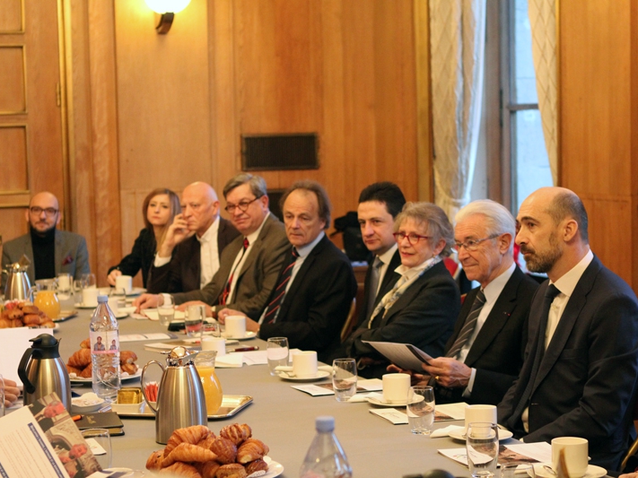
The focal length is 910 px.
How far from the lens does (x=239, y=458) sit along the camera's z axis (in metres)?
1.86

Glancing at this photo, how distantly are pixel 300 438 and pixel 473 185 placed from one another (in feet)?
14.6

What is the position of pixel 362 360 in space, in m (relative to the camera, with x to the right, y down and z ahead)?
(0.19, 0.51, 3.83)

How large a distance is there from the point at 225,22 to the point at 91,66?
3.49 ft

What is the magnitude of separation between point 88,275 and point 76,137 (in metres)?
1.90

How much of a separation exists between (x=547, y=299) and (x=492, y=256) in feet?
1.64

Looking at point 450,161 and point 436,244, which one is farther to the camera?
point 450,161

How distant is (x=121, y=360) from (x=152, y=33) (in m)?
4.35

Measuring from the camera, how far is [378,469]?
200 cm

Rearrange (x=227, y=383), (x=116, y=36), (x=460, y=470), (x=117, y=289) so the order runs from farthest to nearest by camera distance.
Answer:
(x=116, y=36) > (x=117, y=289) > (x=227, y=383) > (x=460, y=470)

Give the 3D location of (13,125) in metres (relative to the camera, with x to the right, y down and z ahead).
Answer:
(-2.31, -0.86, 6.87)

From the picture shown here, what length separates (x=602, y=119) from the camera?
453 centimetres

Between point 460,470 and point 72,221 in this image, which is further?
point 72,221

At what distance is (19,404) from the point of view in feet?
8.68

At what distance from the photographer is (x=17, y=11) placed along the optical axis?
269 inches

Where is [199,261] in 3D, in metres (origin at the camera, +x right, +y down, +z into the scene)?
(-0.79, 0.15, 6.00)

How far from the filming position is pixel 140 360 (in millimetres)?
3395

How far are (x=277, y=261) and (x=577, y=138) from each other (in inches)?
68.6

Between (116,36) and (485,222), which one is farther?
(116,36)

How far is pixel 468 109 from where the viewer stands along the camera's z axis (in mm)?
6223

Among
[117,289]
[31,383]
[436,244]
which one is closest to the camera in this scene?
[31,383]

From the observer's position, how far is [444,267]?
3.92 m

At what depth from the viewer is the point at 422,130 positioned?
679 cm
